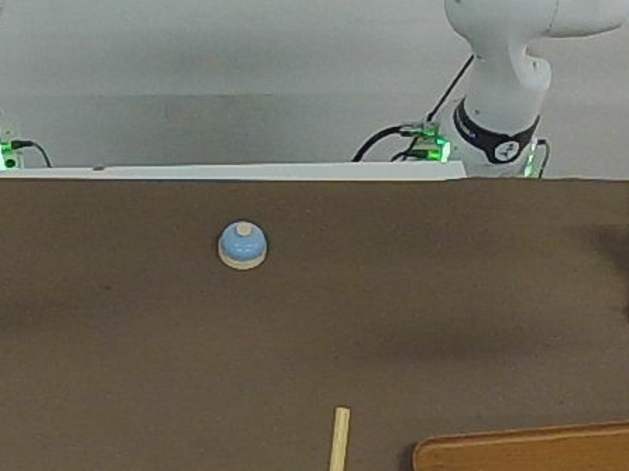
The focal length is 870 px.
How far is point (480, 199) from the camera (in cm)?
122.8
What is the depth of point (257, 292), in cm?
113.3
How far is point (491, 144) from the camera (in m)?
1.300
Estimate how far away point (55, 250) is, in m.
1.169
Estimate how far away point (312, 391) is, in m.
1.043
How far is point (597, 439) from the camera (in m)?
1.001
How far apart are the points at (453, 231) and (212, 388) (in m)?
0.422
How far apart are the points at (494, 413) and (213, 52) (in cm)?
108.6
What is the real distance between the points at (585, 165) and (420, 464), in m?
1.420
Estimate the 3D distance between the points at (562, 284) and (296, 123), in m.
0.955
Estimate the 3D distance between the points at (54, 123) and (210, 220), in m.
0.873
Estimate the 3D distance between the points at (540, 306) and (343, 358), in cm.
27.4
